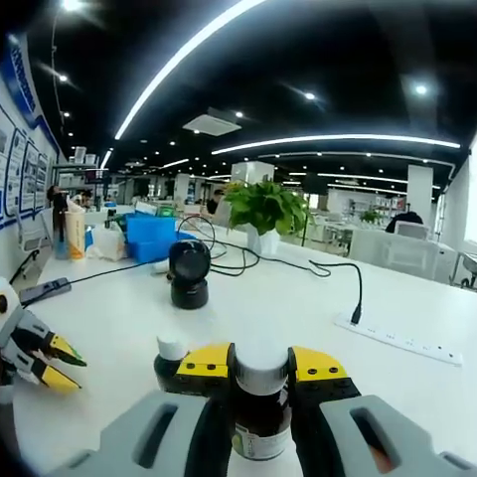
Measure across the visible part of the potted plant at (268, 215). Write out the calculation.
Physical size ≈ 27.1 cm
Opposite edges: (241, 183), (285, 234)
Size in the image = √((285 − 241)² + (234 − 183)²) = 67 px
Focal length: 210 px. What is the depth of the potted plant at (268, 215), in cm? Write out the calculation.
Depth = focal length × physical size ÷ size in the image = 210 × 27.1 ÷ 67 = 84.9 cm
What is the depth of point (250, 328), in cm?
35.9
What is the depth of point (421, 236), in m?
1.821
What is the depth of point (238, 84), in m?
2.549
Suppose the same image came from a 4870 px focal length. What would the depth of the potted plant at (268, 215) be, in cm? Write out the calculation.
Depth = focal length × physical size ÷ size in the image = 4870 × 27.1 ÷ 67 = 1969.8 cm
